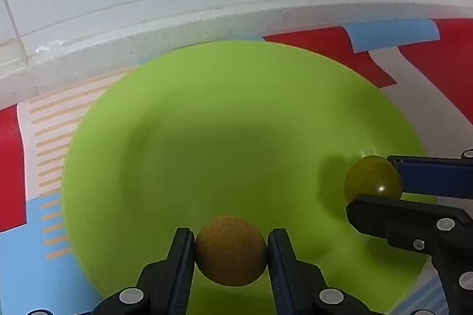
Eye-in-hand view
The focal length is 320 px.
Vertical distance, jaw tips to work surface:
28 millimeters
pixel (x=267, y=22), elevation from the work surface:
27 millimeters
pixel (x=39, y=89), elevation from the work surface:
18 millimeters
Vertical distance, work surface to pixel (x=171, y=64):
19 millimeters
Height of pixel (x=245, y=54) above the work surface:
18 millimeters
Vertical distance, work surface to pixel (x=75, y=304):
0 millimeters
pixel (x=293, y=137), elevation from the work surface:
0 millimeters
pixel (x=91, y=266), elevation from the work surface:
18 millimeters
